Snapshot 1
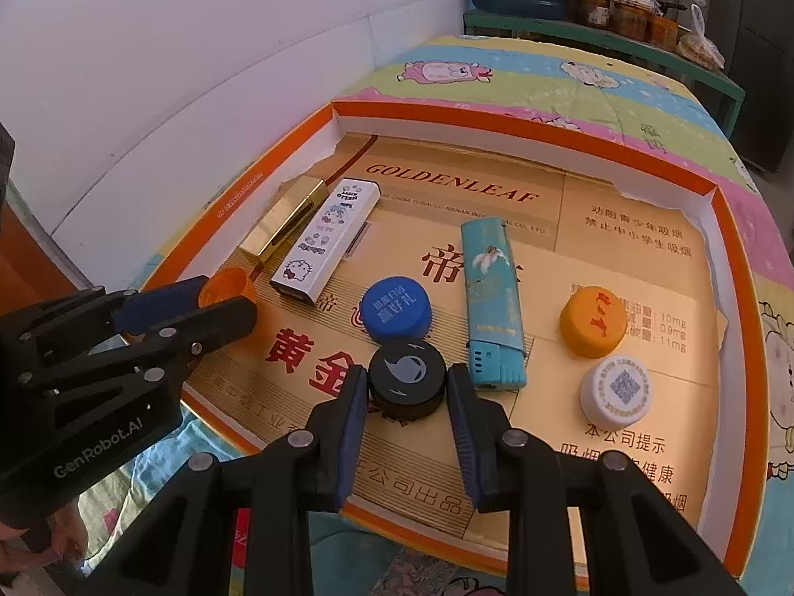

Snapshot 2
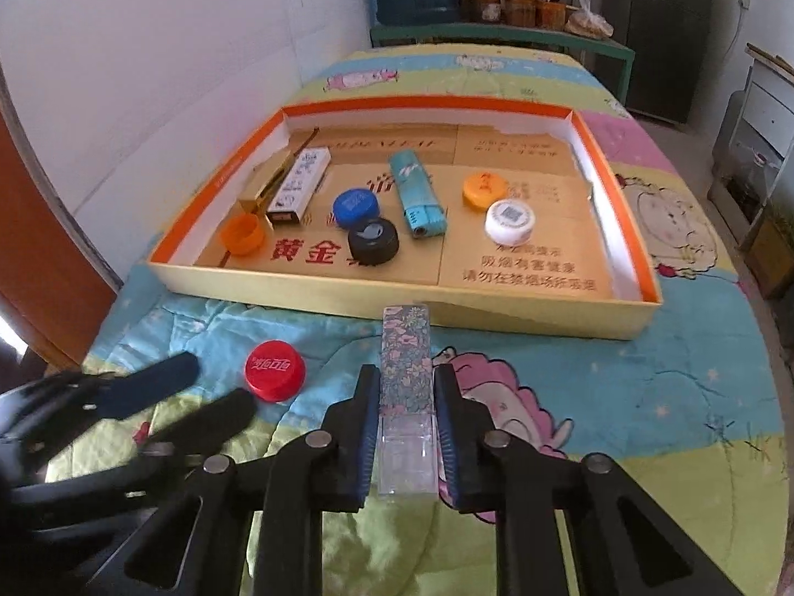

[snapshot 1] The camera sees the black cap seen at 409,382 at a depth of twelve centimetres.
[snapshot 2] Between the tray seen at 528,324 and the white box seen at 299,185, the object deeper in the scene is the white box.
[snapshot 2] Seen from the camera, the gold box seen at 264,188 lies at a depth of twenty-three centimetres.
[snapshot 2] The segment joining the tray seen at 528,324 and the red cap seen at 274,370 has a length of twelve centimetres.
